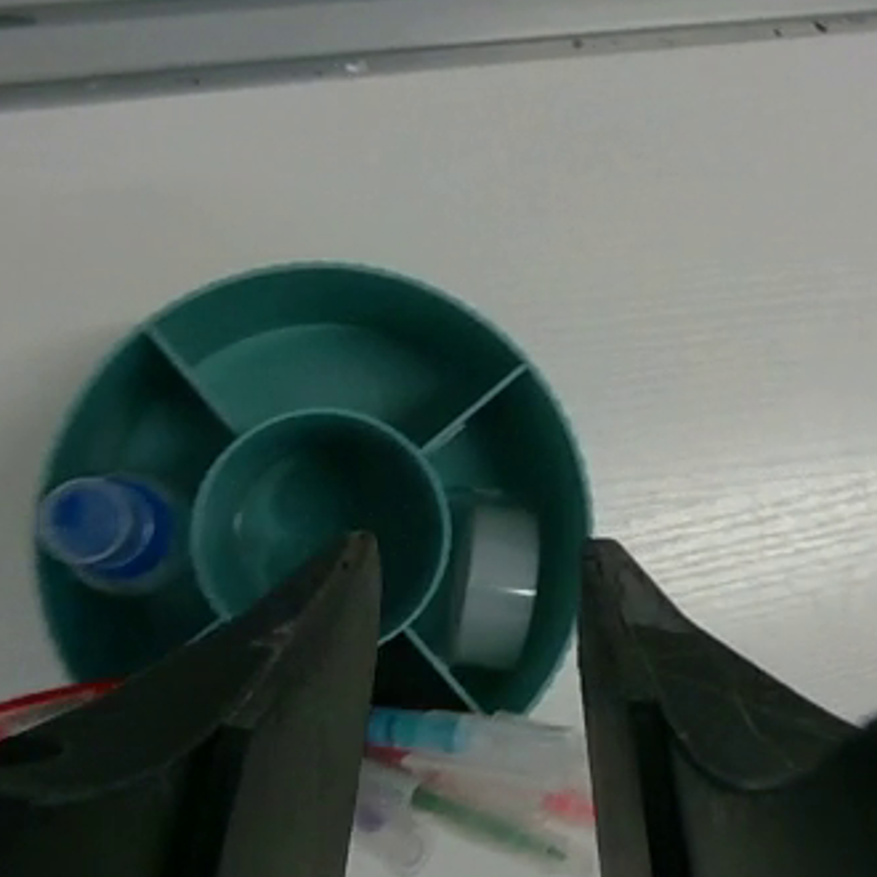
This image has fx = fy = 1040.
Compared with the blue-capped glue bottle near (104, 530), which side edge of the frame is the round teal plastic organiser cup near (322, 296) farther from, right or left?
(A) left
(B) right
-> A
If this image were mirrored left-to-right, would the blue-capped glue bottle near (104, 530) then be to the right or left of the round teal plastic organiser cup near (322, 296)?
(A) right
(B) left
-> A
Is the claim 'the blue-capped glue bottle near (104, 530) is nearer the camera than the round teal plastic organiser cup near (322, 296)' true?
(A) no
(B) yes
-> B
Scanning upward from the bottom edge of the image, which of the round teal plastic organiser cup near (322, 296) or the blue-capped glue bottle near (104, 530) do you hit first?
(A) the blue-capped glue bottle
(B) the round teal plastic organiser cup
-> A
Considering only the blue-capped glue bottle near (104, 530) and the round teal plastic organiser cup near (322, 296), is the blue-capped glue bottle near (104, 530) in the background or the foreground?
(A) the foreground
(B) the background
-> A
